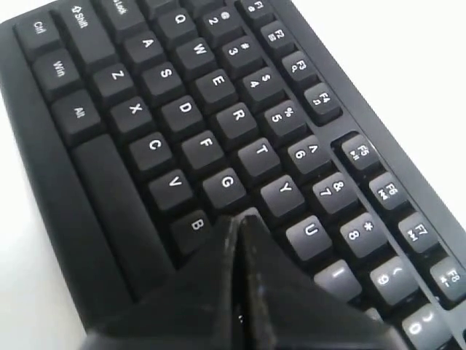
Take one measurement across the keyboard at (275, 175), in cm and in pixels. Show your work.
Real size ≈ 16.4 cm
Edges: (28, 175), (421, 175)
Size in the image = 421 - 28 = 393 px
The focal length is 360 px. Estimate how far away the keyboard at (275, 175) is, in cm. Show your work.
Depth = focal length * real size / size in the image = 360 * 16.4 / 393 = 15.0 cm
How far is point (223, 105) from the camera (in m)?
0.16
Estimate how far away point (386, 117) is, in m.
0.18
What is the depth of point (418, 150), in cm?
17.9
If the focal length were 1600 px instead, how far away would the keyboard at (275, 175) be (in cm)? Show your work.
Depth = focal length * real size / size in the image = 1600 * 16.4 / 393 = 66.8 cm
